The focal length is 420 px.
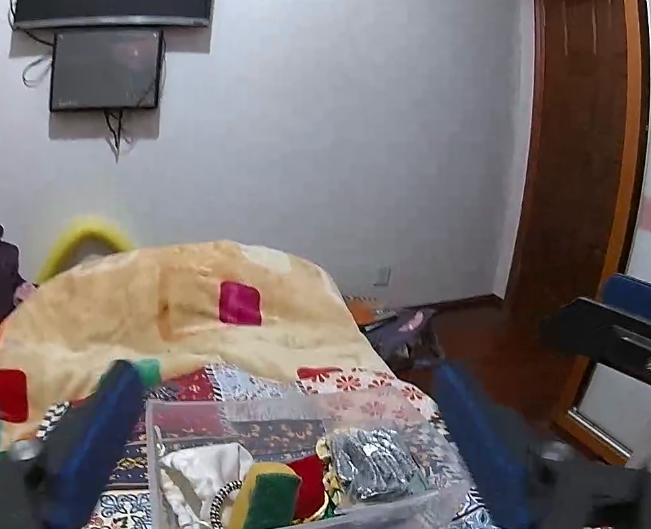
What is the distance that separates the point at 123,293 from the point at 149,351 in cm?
13.2

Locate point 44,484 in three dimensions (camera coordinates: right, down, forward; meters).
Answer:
(-0.057, 0.047, 0.062)

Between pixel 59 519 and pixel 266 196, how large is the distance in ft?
5.30

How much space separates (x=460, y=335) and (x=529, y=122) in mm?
1263

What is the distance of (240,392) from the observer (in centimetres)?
52.8

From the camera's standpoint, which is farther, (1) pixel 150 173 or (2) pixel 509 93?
(2) pixel 509 93

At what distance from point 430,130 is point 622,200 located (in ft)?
3.37

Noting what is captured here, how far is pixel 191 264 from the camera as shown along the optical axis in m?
0.79

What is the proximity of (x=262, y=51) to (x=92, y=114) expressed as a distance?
2.244ft

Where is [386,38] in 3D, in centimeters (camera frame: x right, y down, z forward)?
(28.9, -99.1, 162.9)

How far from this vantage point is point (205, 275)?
2.560ft

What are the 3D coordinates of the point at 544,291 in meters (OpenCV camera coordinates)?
(1.202, 0.150, 2.048)

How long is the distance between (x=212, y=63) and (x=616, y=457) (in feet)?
6.56

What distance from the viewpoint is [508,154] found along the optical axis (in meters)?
2.15

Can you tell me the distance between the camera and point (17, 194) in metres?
1.19

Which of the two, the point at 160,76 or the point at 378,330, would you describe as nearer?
the point at 160,76

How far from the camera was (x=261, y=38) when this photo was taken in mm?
1412

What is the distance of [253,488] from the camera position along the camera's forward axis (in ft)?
0.81

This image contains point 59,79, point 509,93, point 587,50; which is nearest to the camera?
point 59,79

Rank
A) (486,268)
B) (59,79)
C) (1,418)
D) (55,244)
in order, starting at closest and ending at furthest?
(1,418) < (59,79) < (55,244) < (486,268)

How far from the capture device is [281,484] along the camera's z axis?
25.4 centimetres

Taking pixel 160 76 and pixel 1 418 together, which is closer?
pixel 1 418

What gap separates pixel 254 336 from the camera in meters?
0.72
